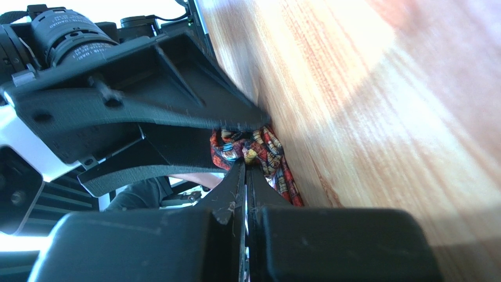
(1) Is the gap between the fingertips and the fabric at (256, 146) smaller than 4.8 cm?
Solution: yes
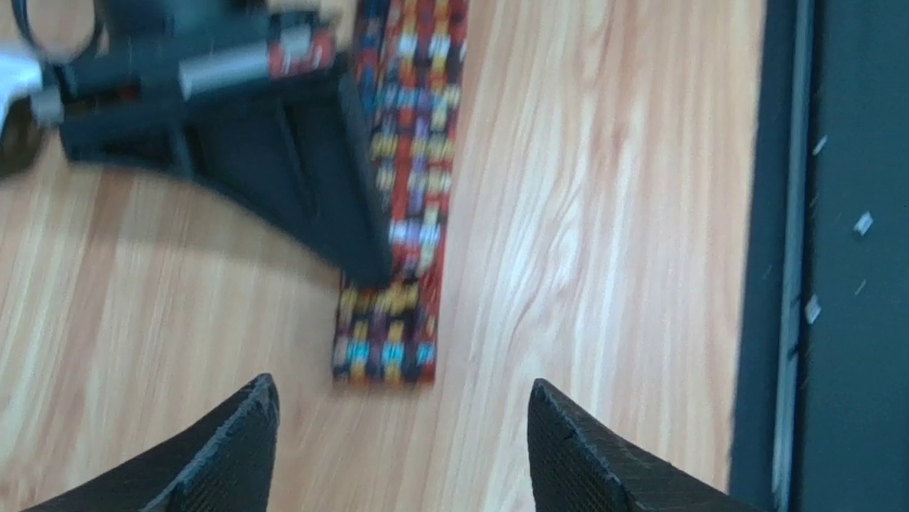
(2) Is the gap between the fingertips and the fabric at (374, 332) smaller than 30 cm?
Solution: yes
